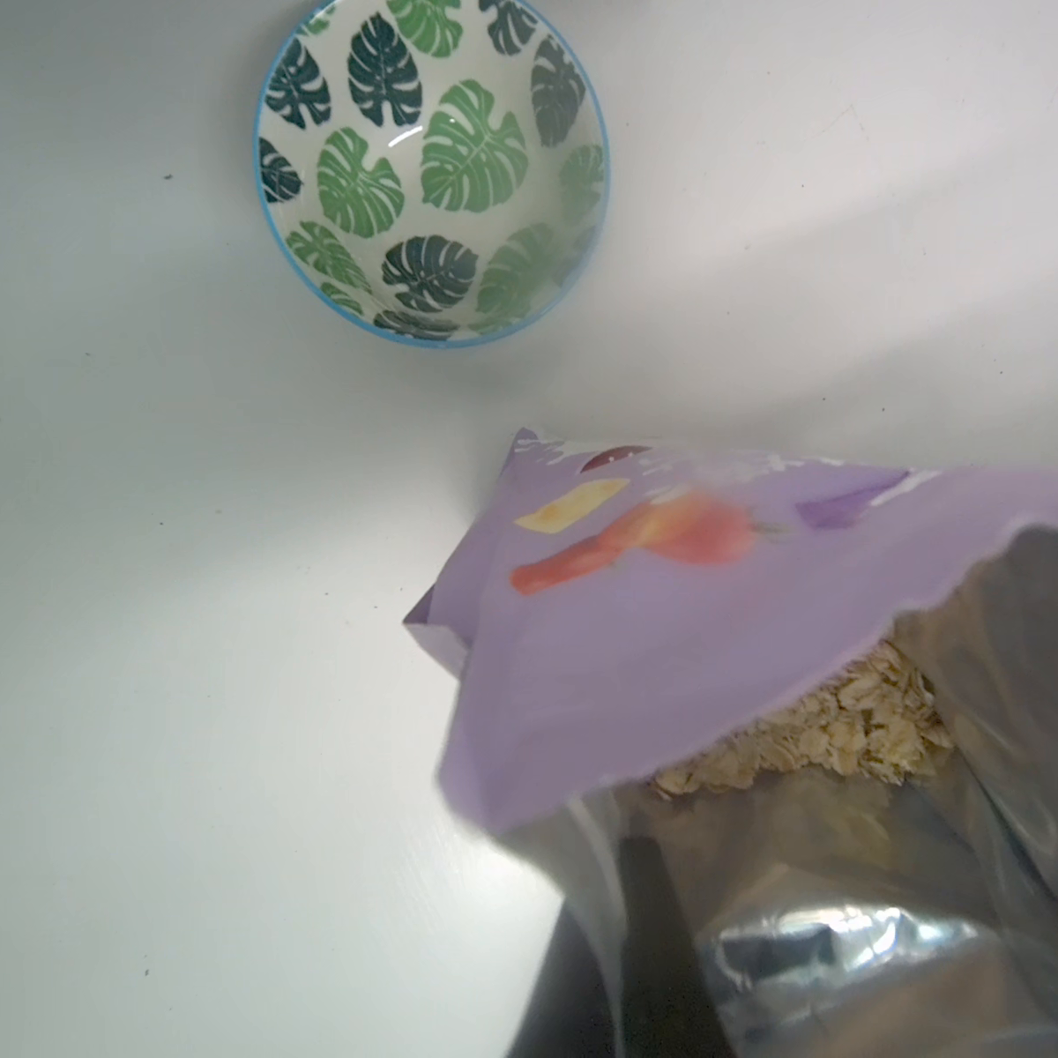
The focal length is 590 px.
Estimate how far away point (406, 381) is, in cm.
26.2
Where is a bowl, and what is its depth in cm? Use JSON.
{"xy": [432, 126], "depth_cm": 24.7}
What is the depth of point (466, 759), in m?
0.083
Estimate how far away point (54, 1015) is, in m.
0.256
